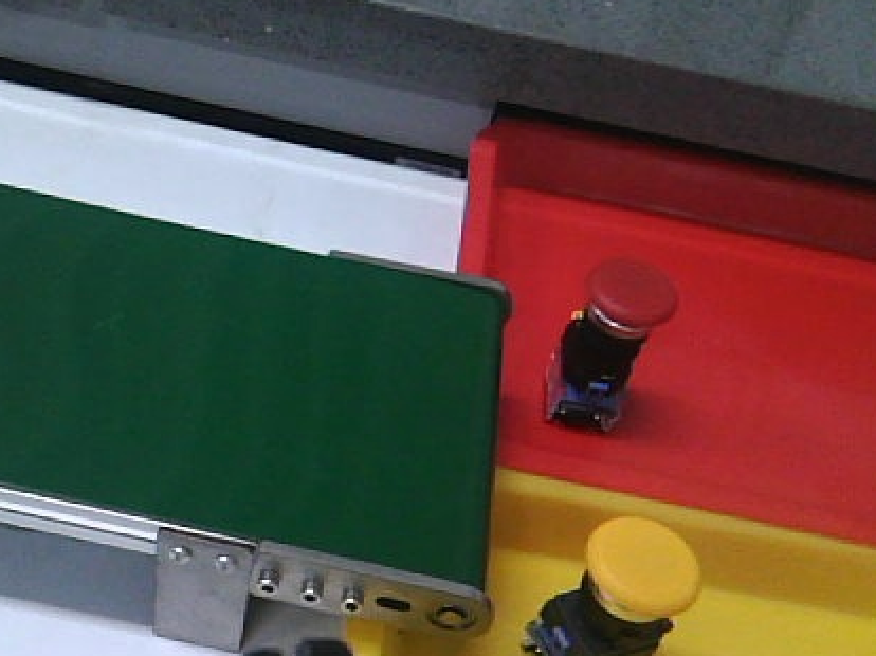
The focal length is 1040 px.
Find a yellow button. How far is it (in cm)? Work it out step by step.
Location: (642, 568)
Edge pixels: (589, 568), (699, 568)
Apparent size = 699 - 589 = 110 px
Real size: about 3.6 cm
Distance = focal length * real size / apparent size = 1040 * 3.6 / 110 = 34.0 cm
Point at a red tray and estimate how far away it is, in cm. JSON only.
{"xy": [800, 398], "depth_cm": 50.6}
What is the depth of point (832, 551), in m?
0.413
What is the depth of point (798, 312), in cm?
55.0
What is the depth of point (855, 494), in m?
0.470
